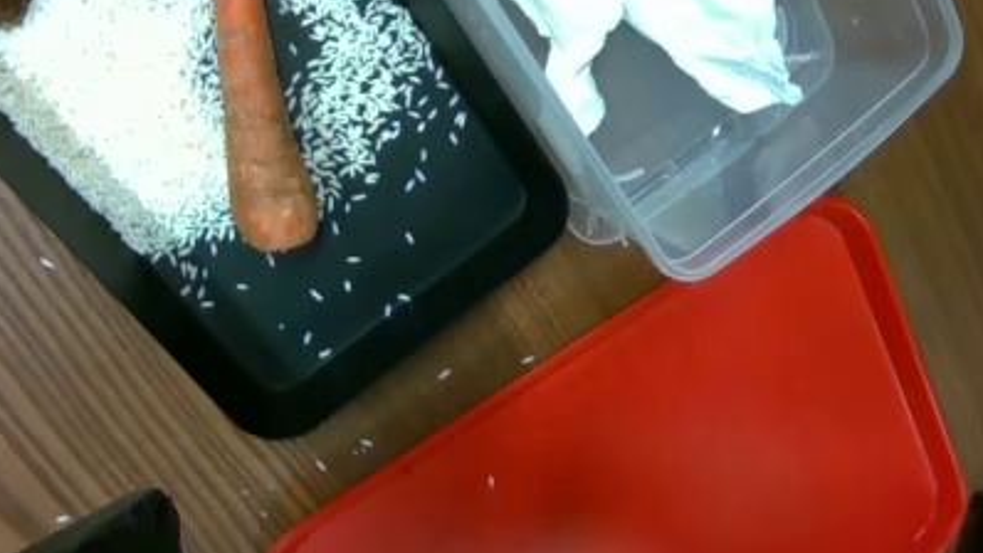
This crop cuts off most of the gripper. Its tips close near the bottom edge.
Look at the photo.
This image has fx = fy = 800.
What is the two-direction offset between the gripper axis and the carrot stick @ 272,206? 13.0 centimeters left, then 6.2 centimeters down
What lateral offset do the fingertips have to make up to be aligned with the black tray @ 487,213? 4.6 centimeters left
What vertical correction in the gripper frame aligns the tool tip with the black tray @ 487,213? 9.4 centimeters down
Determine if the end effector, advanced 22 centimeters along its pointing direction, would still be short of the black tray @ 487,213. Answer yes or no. yes
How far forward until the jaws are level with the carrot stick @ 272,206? approx. 24.5 centimeters
